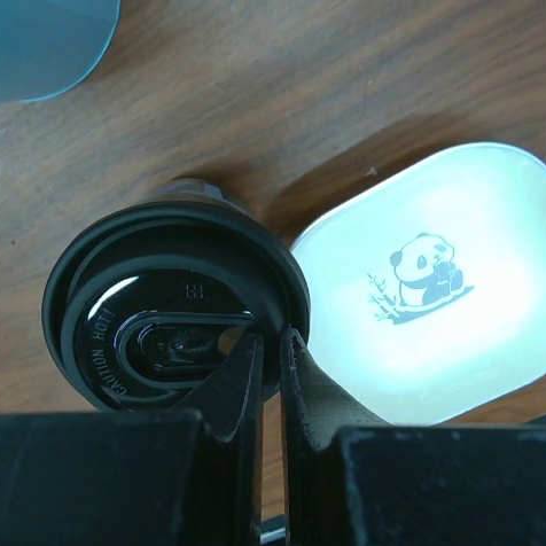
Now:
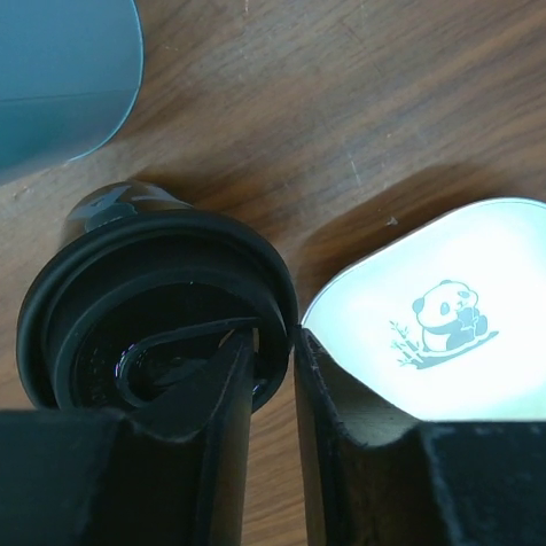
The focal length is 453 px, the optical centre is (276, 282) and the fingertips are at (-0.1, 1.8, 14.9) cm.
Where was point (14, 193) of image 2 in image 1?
out of view
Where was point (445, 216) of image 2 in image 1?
[424, 159]
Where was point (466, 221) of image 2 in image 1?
[445, 167]
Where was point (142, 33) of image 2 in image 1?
out of view
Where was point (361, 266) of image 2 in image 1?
[340, 215]
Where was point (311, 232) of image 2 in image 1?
[291, 180]
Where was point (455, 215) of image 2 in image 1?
[435, 157]
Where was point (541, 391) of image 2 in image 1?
[512, 345]
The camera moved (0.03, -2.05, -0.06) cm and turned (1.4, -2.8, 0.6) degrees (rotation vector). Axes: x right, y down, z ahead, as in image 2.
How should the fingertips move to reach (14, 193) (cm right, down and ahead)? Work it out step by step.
Match in image 1: out of view, so can't triangulate
Estimated depth ≈ 22.4 cm
Right of the camera ≈ -13.1 cm
Down from the camera ≈ -4.5 cm
From the fingertips = (right, down, depth) - fingertips = (-13.1, -4.5, 22.4) - (-0.1, 1.8, 14.9) = (-13.0, -6.3, 7.5) cm
Would the fingertips close on that exact spot? no
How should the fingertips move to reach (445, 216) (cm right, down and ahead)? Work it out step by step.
Match in image 1: (424, 159)
Lens distortion: small
With the camera's turn undone = (424, 159) rotated by (-1.4, 2.8, -0.6) degrees = (447, 167)
Parallax in y = 167 - 216 = -49 px
Pixels from centre = 167 - 282 = -115 px
Depth = (focal length · move down - pixels from centre · move ahead) / parallax = (453 · (-2.05) - (-115) · (-0.06)) / (-49) = (-928.65 - 6.9) / (-49) = -935.55 / (-49) = 19.1 cm
Right of the camera = (x - centre x) · depth / focal length = (445 - 276) · 19.1 / 453 = 7.1 cm
Down from the camera = (y - centre y) · depth / focal length = (216 - 282) · 19.1 / 453 = -2.8 cm
From the fingertips = (right, down, depth) - fingertips = (7.1, -2.8, 19.1) - (-0.1, 1.8, 14.9) = (7.2, -4.6, 4.2) cm
Would the fingertips close on that exact spot? no
